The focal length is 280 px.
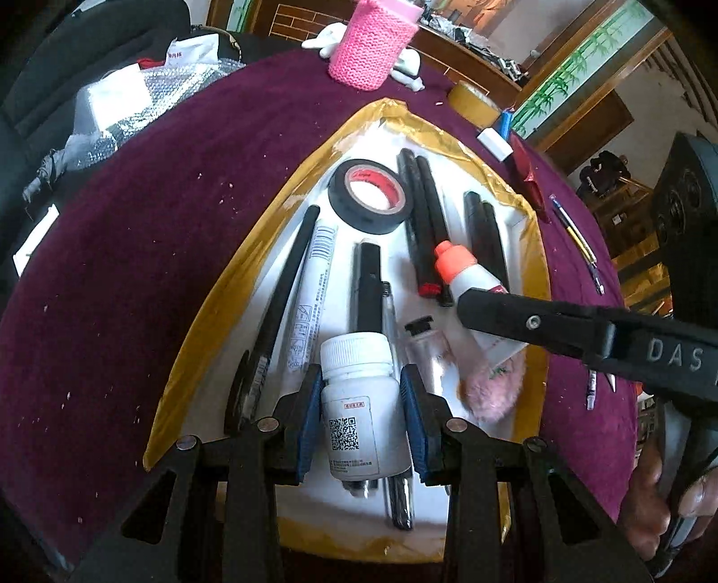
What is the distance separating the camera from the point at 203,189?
0.150 metres

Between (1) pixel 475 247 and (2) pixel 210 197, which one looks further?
(1) pixel 475 247

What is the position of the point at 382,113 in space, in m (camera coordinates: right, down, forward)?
(0.019, -0.166, 0.200)

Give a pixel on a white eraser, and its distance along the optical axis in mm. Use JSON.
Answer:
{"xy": [493, 143], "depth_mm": 351}

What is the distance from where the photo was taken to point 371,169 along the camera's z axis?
7.49 inches

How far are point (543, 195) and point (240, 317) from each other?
1.755 ft

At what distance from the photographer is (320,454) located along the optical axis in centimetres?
11.9

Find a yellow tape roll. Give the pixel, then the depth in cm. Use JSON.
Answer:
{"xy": [473, 103], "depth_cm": 37.0}

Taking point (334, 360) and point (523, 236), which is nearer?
point (334, 360)

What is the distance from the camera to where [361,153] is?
197 mm

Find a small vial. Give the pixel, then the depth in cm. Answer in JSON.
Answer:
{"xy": [426, 350], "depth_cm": 14.4}

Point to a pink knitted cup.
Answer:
(372,45)

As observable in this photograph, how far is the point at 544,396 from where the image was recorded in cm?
14.5

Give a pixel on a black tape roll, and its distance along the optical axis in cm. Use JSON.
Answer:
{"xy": [368, 197], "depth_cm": 19.1}

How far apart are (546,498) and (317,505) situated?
0.107 metres

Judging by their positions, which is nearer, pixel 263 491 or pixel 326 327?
pixel 263 491

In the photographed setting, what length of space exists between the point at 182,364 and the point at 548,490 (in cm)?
11.9

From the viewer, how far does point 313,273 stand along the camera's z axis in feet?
0.482

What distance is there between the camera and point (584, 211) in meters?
0.555

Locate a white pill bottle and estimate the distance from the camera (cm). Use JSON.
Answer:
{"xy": [363, 426], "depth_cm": 9.6}

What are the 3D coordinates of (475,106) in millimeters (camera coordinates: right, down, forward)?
(207, -355, 372)

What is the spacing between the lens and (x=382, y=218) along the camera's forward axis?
177 mm
